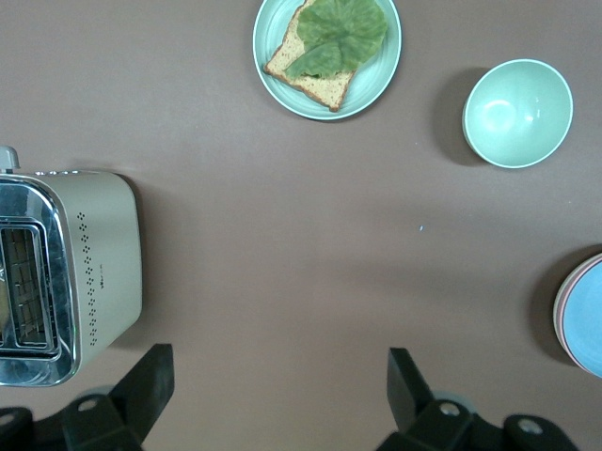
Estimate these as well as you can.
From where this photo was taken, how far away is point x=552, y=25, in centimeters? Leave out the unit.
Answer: 49.0
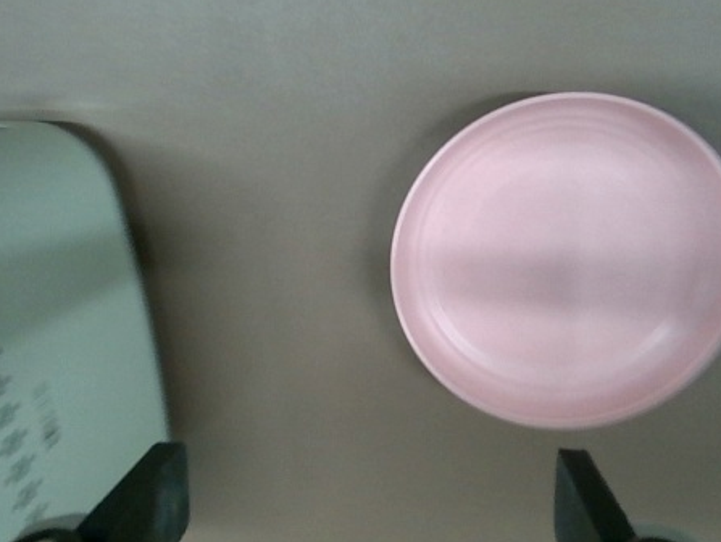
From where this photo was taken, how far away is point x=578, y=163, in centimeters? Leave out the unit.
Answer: 34.5
